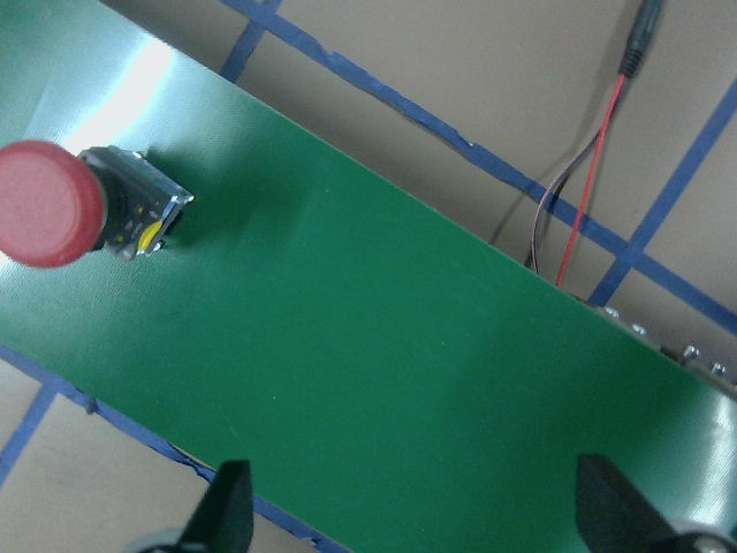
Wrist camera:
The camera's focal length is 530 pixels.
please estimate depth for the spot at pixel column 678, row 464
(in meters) That's 0.234 m.
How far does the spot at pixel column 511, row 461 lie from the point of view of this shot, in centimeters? 23.5 cm from the camera.
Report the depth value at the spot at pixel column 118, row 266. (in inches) Close to 8.9 in.
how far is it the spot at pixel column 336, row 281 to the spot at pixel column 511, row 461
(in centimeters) It's about 11.1 cm.
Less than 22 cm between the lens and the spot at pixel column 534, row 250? No
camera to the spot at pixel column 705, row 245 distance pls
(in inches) About 11.5 in from the camera.
